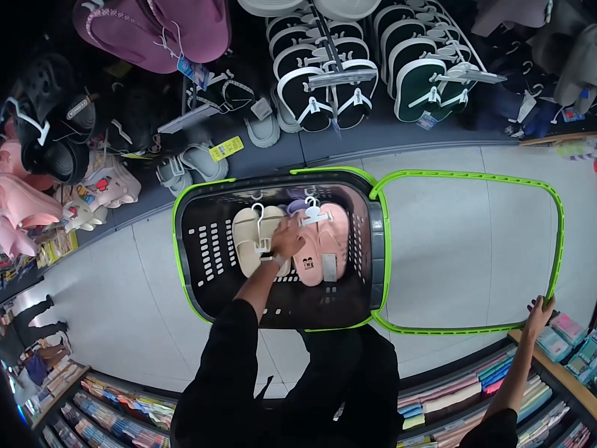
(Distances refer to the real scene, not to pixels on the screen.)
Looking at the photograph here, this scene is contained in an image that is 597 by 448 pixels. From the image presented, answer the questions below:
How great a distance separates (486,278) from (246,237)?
1.17 m

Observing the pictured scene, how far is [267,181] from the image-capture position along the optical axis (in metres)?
0.50

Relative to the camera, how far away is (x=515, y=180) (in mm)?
302

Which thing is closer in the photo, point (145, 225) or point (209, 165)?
point (209, 165)

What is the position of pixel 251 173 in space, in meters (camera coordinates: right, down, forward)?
(-0.167, -0.179, 0.788)

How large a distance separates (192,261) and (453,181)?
1065 millimetres

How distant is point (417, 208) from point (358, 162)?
320mm

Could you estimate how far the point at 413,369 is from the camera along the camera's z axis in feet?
3.07

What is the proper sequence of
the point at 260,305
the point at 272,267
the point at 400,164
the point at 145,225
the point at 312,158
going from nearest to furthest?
the point at 260,305 → the point at 272,267 → the point at 312,158 → the point at 400,164 → the point at 145,225

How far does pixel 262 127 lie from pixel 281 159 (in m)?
0.13

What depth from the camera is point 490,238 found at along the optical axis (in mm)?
826

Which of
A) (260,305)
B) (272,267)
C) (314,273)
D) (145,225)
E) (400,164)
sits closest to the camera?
(260,305)

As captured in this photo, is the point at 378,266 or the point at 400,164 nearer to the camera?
the point at 378,266

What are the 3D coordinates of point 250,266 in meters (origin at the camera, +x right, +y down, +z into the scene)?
(-0.167, 0.142, 0.764)

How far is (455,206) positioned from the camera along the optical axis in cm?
85.3

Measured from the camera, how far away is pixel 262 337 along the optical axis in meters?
1.02

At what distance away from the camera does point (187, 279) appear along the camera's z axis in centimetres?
56.2

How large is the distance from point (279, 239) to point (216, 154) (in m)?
0.38

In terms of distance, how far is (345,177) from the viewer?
46.3cm

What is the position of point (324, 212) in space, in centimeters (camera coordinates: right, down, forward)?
(8.0, -3.4, 69.6)

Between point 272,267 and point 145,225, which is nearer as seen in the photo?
point 272,267

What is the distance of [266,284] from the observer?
48.0 centimetres

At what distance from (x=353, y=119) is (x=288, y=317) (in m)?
0.63
